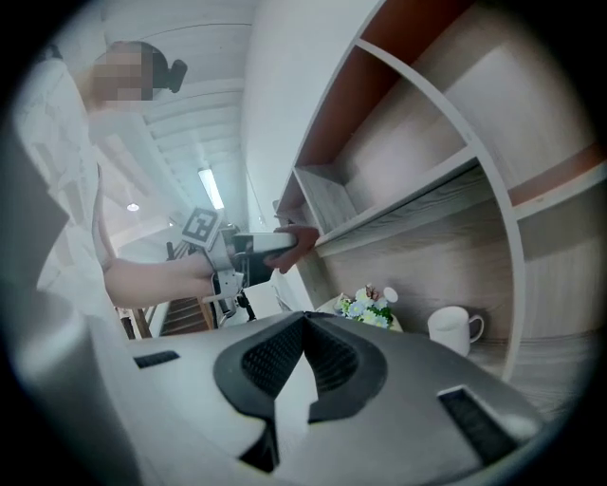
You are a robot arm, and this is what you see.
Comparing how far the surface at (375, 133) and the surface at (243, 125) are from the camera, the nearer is the surface at (375, 133).
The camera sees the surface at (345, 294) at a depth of 1.9 feet.
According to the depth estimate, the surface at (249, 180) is 6.0 feet from the camera.
